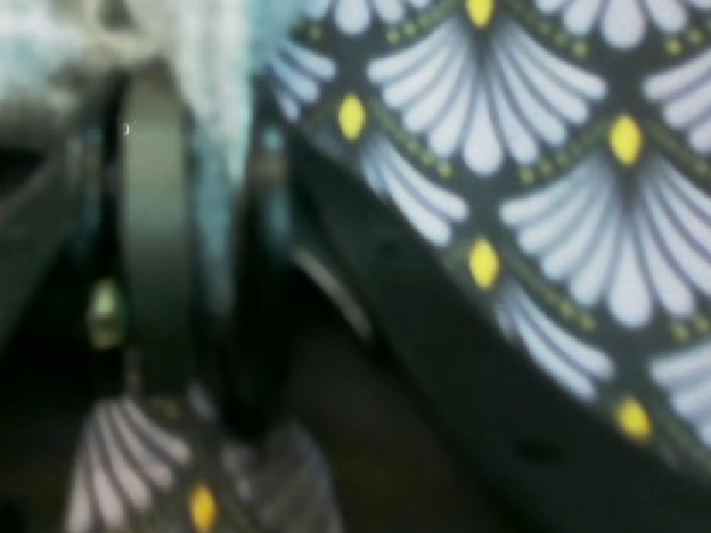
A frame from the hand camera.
Question: More than 0.2 m between the camera and pixel (3, 9)? Write 1 for yes and 0 for no.
Answer: 0

Question: how far away is pixel (324, 238) from the camera in this shot
Answer: About 0.086 m.

Question: Depth of pixel (626, 263) from the viewer?
Answer: About 0.111 m.

Question: Which is nearest the camera out of pixel (407, 95) and pixel (468, 519)?
Answer: Pixel (468, 519).

Question: distance from pixel (600, 382) to pixel (324, 238)?
Answer: About 0.045 m.

Question: distance camera pixel (163, 465)
Answer: About 0.109 m.

